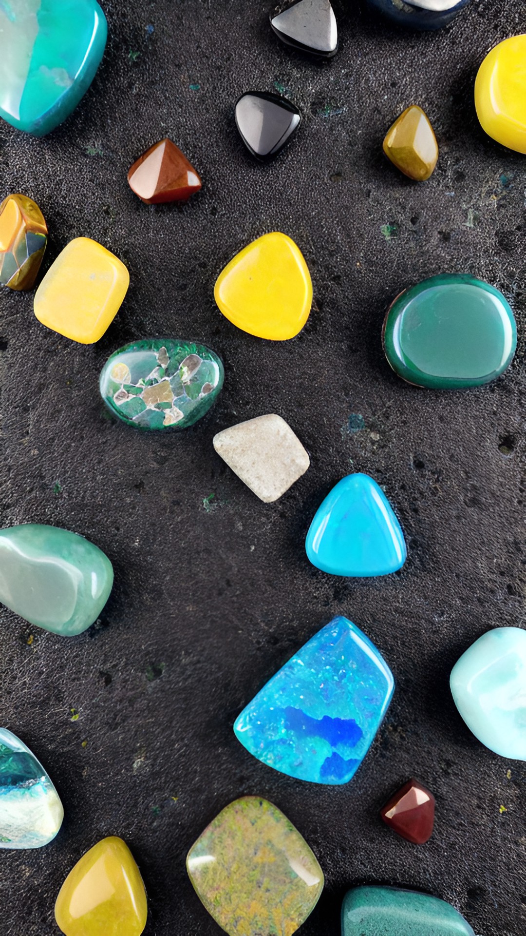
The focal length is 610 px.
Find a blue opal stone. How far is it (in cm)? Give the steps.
Location: (320, 707)
Edge pixels: (273, 767), (370, 643)
Size in the image = sqrt((370 - 273)**2 + (767 - 643)**2) = 157 px
Actual size ~ 3.3 cm
Distance from the camera = focal length * actual size / size in the image = 610 * 3.3 / 157 = 12.8 cm
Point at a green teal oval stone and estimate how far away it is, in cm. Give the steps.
Location: (449, 332)
Edge pixels: (383, 338), (516, 327)
Size in the image = sqrt((516 - 383)**2 + (338 - 327)**2) = 133 px
Actual size ~ 2.8 cm
Distance from the camera = focal length * actual size / size in the image = 610 * 2.8 / 133 = 12.8 cm
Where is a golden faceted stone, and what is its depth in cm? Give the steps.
Location: (412, 144)
Edge pixels: (407, 107), (418, 181)
Size in the image = sqrt((418 - 407)**2 + (181 - 107)**2) = 75 px
Actual size ~ 1.6 cm
Distance from the camera = focal length * actual size / size in the image = 610 * 1.6 / 75 = 13.0 cm
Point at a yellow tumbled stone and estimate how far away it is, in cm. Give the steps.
Location: (267, 288)
Edge pixels: (263, 337), (272, 232)
Size in the image = sqrt((272 - 263)**2 + (337 - 232)**2) = 105 px
Actual size ~ 2.2 cm
Distance from the camera = focal length * actual size / size in the image = 610 * 2.2 / 105 = 12.8 cm
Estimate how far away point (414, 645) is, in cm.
13.7
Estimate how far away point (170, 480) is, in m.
0.136
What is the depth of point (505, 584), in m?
0.137
